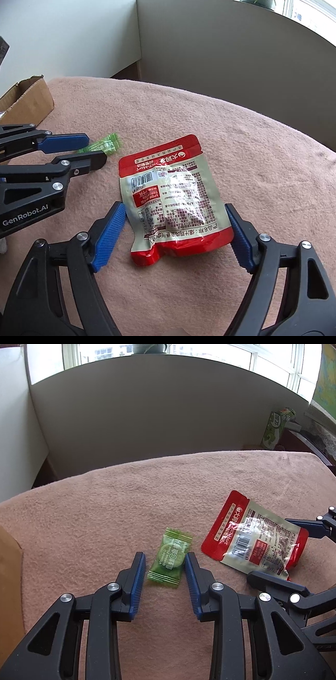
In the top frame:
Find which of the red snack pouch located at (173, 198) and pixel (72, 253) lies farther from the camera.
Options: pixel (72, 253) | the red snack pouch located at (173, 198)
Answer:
the red snack pouch located at (173, 198)
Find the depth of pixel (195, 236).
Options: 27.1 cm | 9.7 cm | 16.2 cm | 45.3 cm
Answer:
9.7 cm
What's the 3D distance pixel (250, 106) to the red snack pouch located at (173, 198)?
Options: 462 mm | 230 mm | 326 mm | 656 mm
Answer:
656 mm
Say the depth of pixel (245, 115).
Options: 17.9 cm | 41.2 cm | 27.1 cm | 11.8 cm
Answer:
17.9 cm
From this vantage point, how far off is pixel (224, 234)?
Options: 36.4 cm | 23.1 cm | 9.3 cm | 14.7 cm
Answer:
9.3 cm
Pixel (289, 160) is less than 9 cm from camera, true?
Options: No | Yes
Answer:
No
